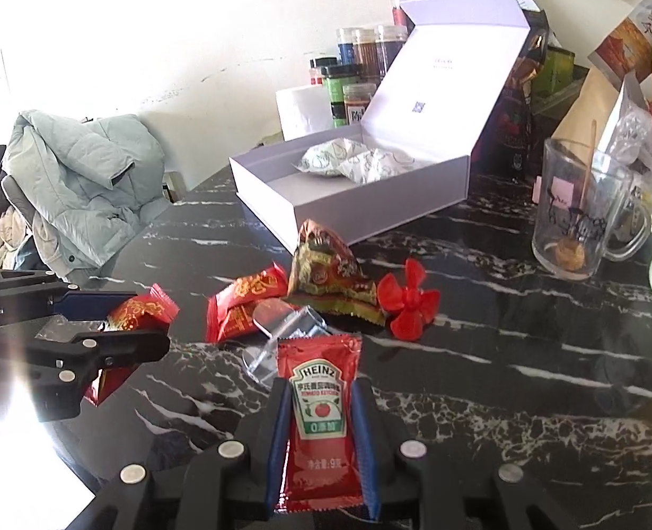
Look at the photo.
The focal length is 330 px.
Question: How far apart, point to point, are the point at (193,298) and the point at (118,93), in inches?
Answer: Going straight from the point at (193,298) to the point at (118,93) covers 41.0 inches.

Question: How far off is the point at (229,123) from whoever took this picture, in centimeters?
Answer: Along the camera's viewing axis, the point at (229,123) is 81.6 centimeters out.

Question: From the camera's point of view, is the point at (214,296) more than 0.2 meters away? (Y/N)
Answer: Y

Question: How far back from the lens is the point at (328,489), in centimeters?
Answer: The depth of the point at (328,489) is 8.9 centimeters.

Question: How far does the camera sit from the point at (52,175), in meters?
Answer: Along the camera's viewing axis, the point at (52,175) is 0.600 meters out.

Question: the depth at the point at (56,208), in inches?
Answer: The point at (56,208) has a depth from the camera of 23.8 inches.

